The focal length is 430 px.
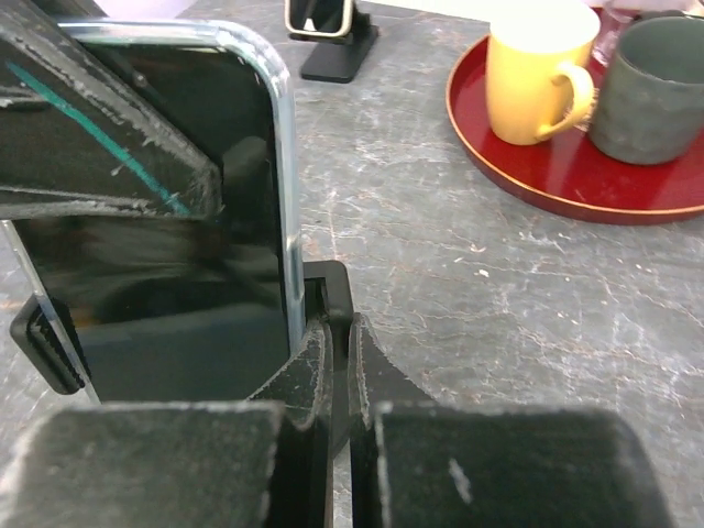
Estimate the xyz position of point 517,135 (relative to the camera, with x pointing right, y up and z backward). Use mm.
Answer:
(157, 121, -402)

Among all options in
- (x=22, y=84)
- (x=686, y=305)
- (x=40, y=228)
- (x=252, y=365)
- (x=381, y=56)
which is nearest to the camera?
(x=22, y=84)

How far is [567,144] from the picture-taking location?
40.6 centimetres

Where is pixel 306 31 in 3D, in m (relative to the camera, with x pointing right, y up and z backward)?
(-0.049, 0.262, -0.479)

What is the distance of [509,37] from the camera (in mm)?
343

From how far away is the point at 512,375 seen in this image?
0.299 meters

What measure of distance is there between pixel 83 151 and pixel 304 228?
0.313m

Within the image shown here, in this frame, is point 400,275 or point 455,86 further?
point 455,86

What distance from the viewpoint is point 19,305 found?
1.307 ft

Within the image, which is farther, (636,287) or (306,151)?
(306,151)

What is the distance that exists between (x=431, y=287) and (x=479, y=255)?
0.163ft

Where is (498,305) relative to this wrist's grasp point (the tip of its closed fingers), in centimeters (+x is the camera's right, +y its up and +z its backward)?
(11.6, -1.0, -18.1)

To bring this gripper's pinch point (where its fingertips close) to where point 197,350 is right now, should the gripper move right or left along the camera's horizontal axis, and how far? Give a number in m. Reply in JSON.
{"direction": "left", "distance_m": 0.048}

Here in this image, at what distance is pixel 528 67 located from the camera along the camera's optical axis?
0.335 meters

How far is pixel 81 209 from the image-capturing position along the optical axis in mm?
95

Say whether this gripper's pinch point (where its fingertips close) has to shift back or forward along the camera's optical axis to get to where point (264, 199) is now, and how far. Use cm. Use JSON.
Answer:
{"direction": "back", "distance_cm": 4.5}

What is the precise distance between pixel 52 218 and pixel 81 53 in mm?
47

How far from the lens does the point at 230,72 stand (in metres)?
0.084

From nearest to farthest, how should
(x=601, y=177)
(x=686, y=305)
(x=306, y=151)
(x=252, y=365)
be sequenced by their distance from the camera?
(x=252, y=365)
(x=686, y=305)
(x=601, y=177)
(x=306, y=151)

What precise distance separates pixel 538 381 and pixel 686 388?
92mm

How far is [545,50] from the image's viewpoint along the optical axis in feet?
1.067

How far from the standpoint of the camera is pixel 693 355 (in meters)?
0.289

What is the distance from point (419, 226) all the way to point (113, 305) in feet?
0.953

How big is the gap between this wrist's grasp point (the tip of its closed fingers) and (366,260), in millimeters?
223

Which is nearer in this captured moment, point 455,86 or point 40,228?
point 40,228

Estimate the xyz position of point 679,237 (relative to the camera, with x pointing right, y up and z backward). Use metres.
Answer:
(0.263, 0.022, -0.340)

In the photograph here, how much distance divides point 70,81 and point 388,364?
0.086 m
